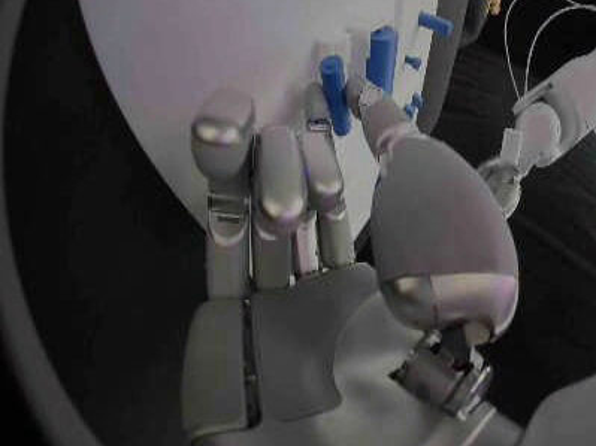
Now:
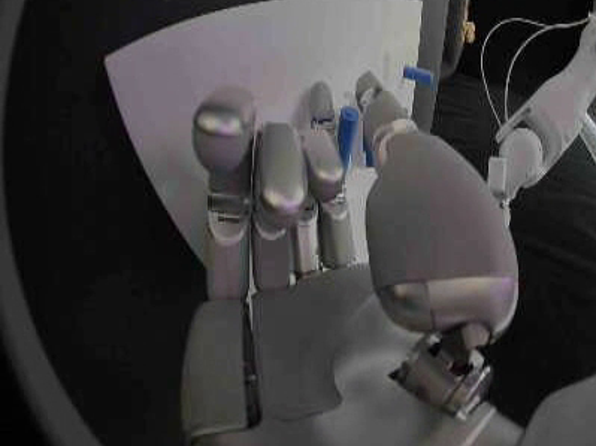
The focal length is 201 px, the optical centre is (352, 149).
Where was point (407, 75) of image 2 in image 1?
[423, 23]
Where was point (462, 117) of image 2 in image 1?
[479, 88]
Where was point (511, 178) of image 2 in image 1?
[525, 153]
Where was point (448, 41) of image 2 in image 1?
[472, 8]
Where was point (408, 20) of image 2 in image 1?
out of view
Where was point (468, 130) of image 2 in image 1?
[484, 102]
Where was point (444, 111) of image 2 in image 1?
[461, 80]
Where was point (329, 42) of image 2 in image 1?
out of view
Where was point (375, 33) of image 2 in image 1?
out of view
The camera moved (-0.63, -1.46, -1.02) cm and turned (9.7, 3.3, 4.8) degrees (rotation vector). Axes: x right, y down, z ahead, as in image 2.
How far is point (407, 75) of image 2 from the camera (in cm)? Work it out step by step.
Match in image 1: (423, 23)
Lens distortion: too large to triangulate
Estimated depth ~ 26.2 cm
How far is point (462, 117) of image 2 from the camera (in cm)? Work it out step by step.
Match in image 1: (479, 88)
Lens distortion: too large to triangulate
Estimated depth ~ 179.0 cm
